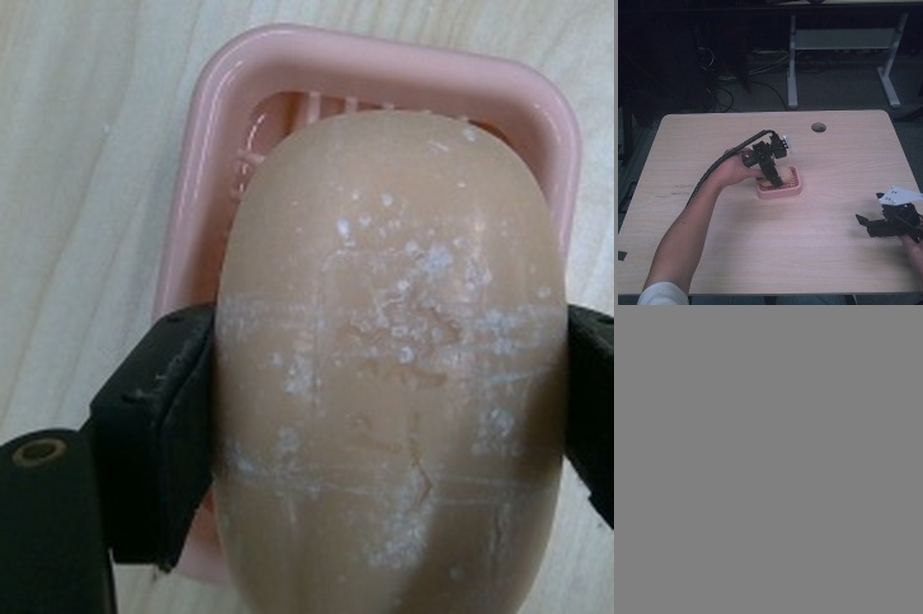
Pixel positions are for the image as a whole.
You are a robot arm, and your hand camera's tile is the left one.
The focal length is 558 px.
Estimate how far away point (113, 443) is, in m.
0.067
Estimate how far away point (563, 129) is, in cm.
12.0
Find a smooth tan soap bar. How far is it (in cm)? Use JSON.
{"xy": [394, 359], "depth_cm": 7.5}
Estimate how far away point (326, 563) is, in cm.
7.5
